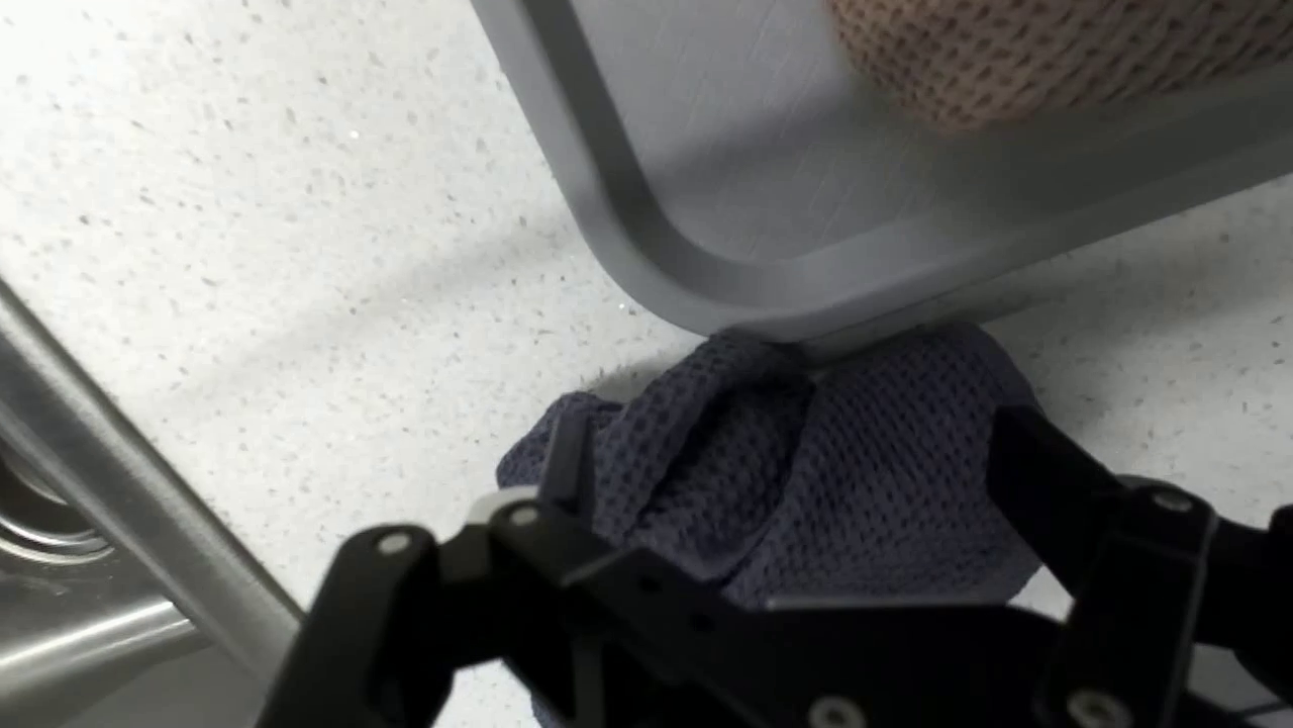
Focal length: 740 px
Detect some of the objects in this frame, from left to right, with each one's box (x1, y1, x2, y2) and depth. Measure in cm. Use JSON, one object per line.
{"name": "stainless steel sink", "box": [0, 282, 300, 728], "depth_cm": 45.3}
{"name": "gray plastic tray", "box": [475, 0, 1293, 341], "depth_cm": 20.9}
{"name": "dark blue cloth", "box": [497, 327, 1038, 609], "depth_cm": 19.3}

